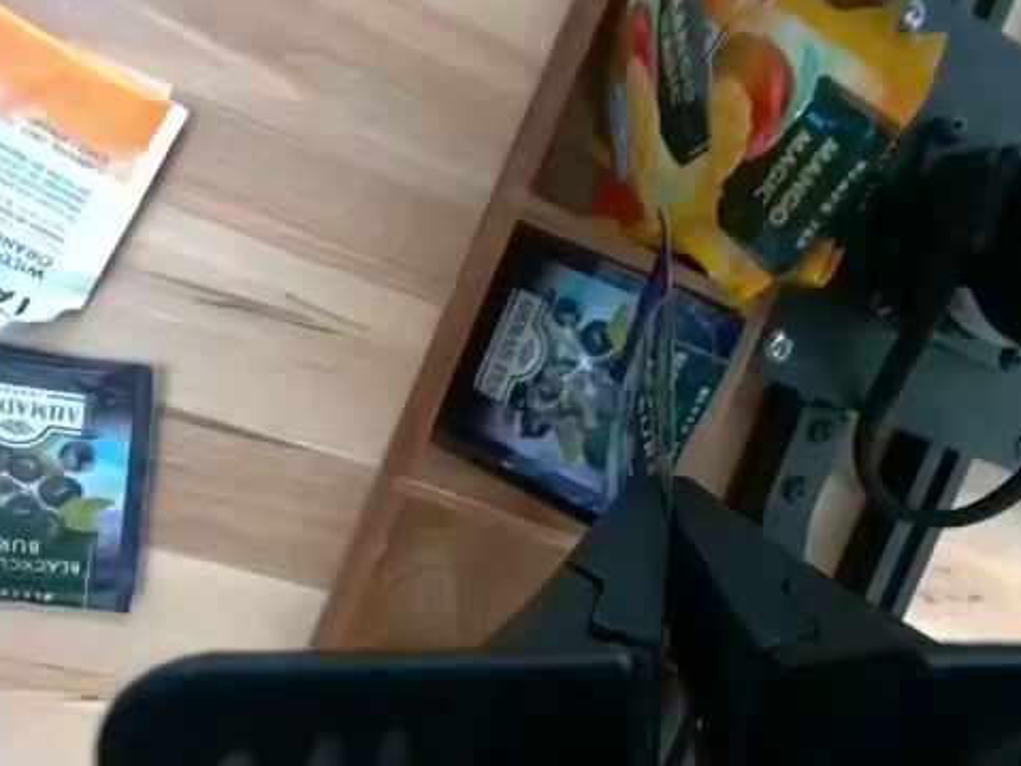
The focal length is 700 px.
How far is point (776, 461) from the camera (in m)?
0.221
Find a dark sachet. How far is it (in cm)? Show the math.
Position in the image: (30, 421)
Edge pixels: (14, 601), (33, 352)
Span in pixels = sqrt((33 - 14)**2 + (601 - 352)**2) = 250 px
Real span ~ 7.4 cm
Distance = focal length * real span / span in pixels = 700 * 7.4 / 250 = 20.7 cm
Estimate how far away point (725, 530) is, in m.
0.083
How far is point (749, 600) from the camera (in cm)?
6.6
